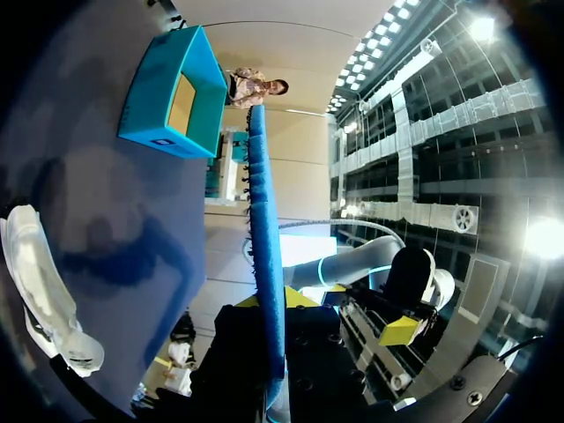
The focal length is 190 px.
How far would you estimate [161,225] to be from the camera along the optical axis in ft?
1.701

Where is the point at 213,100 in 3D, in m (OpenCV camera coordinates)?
(-0.257, -0.446, 0.590)

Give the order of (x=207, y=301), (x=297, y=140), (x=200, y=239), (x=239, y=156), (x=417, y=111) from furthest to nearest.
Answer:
1. (x=417, y=111)
2. (x=297, y=140)
3. (x=207, y=301)
4. (x=239, y=156)
5. (x=200, y=239)

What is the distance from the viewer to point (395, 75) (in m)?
3.261

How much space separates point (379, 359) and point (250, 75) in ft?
22.943

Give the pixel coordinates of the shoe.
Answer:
(40, 282)

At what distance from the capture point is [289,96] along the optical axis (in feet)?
7.478

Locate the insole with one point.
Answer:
(265, 229)

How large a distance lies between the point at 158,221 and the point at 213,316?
2113 millimetres

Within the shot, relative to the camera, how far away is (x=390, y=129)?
415.6 centimetres

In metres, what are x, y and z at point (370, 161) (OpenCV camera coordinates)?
(2.746, -1.648, 5.024)

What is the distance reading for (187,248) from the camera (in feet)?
2.430

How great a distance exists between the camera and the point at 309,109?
255.8 centimetres

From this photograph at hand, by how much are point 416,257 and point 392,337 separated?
0.131 meters

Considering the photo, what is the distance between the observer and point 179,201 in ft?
2.107

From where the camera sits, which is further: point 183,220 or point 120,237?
point 183,220

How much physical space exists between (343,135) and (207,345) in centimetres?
713.9

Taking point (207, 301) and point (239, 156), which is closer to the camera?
point (239, 156)

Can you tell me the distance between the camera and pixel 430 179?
3251 millimetres
